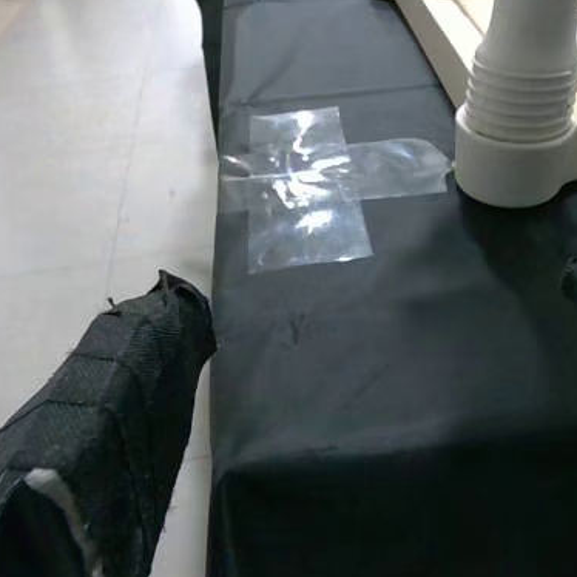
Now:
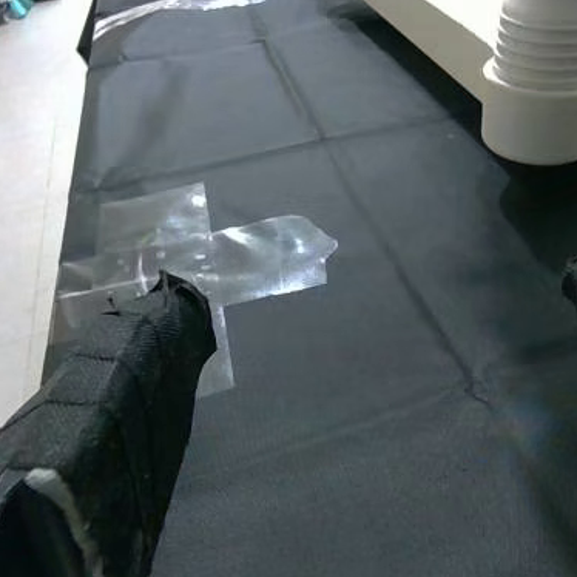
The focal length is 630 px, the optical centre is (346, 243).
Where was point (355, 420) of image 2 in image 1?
[475, 290]
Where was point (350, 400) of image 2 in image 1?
[471, 276]
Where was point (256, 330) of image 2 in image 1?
[390, 220]
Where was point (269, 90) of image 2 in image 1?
[391, 38]
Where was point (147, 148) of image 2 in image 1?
[284, 75]
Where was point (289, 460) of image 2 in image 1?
[422, 310]
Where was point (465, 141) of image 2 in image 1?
hidden
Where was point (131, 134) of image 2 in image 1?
[270, 63]
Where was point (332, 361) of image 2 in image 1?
[455, 248]
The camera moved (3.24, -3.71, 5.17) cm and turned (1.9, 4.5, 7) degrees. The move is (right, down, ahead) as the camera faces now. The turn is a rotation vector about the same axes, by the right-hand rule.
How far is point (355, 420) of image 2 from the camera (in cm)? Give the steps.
Match in image 1: (475, 290)
Lens distortion: small
With the camera's turn undone = (475, 290) rotated by (-1.9, -4.5, -7) degrees = (430, 297)
Shift in y = 297 − 420 = -123 px
Pixels from centre = 297 − 243 = 54 px
Depth = (focal length × move down − pixels from centre × move ahead) ÷ shift = (630 × (-3.71) − 54 × 5.17) ÷ (-123) = (-2337.3 − 279.18) ÷ (-123) = -2616.48 ÷ (-123) = 21.3 cm
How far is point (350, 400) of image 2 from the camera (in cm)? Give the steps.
Match in image 1: (471, 276)
Lens distortion: small
With the camera's turn undone = (471, 276) rotated by (-1.9, -4.5, -7) degrees = (425, 284)
Shift in y = 284 − 400 = -116 px
Pixels from centre = 284 − 243 = 41 px
Depth = (focal length × move down − pixels from centre × move ahead) ÷ shift = (630 × (-3.71) − 41 × 5.17) ÷ (-116) = (-2337.3 − 211.97) ÷ (-116) = -2549.27 ÷ (-116) = 22.0 cm
